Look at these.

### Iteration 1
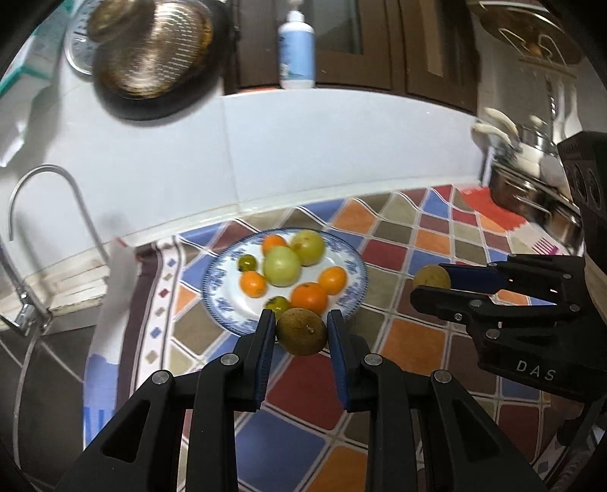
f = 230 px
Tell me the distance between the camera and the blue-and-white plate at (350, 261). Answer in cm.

about 31.6 cm

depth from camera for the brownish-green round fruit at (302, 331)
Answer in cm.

about 11.3 cm

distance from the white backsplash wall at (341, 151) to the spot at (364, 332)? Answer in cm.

about 31.3 cm


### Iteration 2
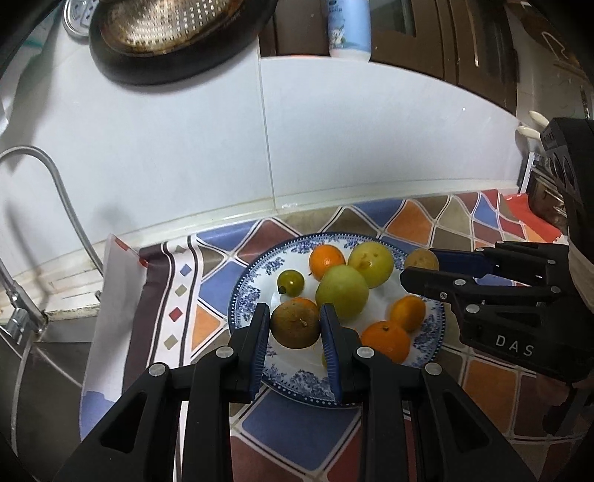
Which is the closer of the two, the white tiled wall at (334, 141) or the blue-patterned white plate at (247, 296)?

the blue-patterned white plate

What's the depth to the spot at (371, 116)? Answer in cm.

about 25.5 cm

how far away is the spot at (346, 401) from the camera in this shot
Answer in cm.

about 6.7 cm

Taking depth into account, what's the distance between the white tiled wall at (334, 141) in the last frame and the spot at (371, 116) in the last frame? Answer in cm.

about 6.5 cm

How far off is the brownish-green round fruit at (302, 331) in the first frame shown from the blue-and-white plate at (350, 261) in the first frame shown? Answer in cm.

about 21.5 cm

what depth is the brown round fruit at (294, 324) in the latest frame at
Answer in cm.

about 11.3 cm

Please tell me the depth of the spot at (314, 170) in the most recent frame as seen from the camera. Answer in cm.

about 28.7 cm

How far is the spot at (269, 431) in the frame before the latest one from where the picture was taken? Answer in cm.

about 15.3 cm

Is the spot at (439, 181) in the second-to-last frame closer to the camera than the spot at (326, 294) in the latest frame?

no

